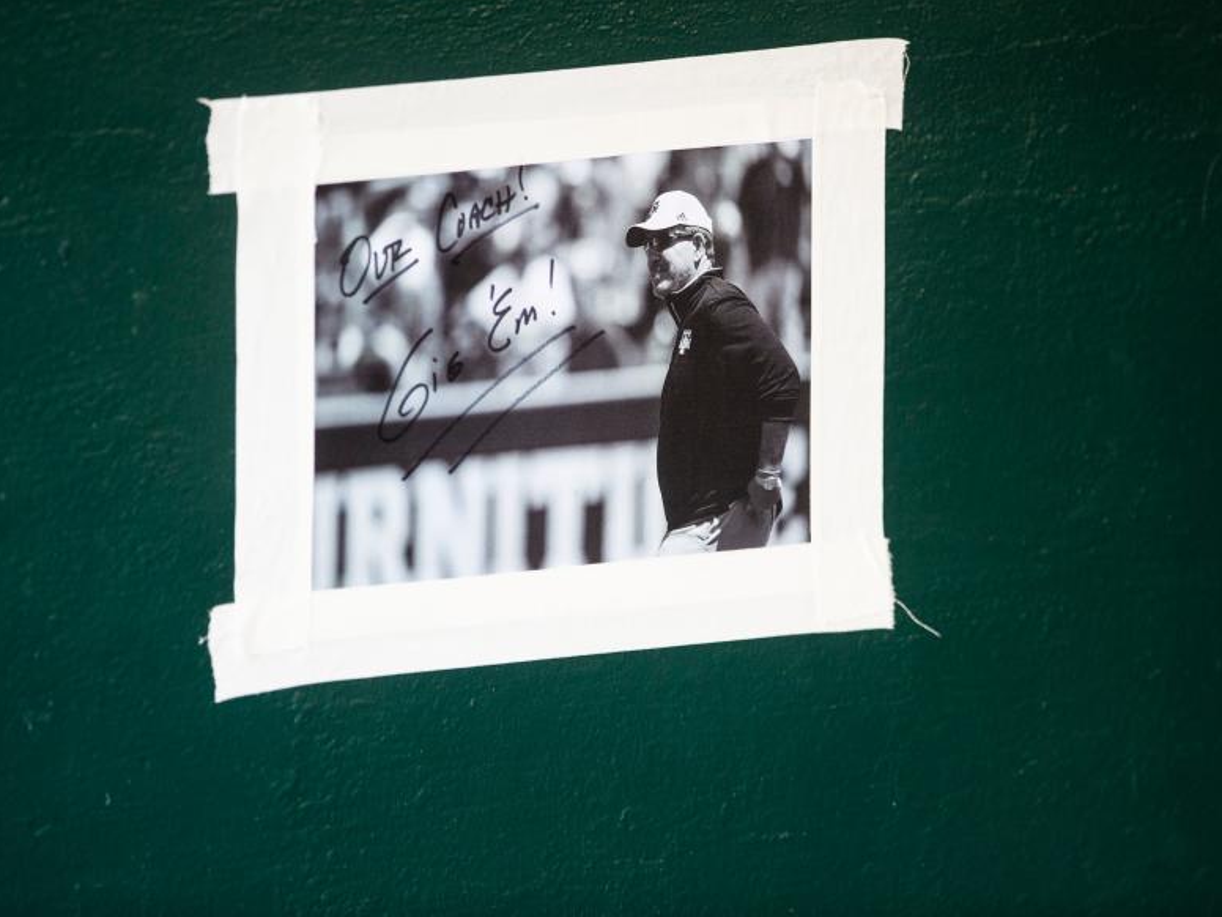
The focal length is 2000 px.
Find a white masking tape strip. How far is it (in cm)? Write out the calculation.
Position in the image: (555, 115)
Edge pixels: (210, 148), (899, 77)
Size in the image = sqrt((899 - 210)^2 + (148 - 77)^2) = 693 px
Real size ≈ 34.5 cm
Depth = focal length * real size / size in the image = 2000 * 34.5 / 693 = 99.6 cm
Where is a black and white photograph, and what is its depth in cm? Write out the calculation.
Position in the image: (562, 363)
Edge pixels: (317, 434), (808, 292)
Size in the image = sqrt((808 - 317)^2 + (434 - 292)^2) = 511 px
Real size ≈ 25.5 cm
Depth = focal length * real size / size in the image = 2000 * 25.5 / 511 = 99.8 cm
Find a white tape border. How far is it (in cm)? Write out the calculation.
Position in the image: (542, 134)
Edge pixels: (211, 616), (901, 120)
Size in the image = sqrt((901 - 211)^2 + (616 - 120)^2) = 850 px
Real size ≈ 42.2 cm
Depth = focal length * real size / size in the image = 2000 * 42.2 / 850 = 99.3 cm
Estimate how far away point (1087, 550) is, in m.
0.99
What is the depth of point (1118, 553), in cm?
99.0
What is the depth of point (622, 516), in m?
1.00
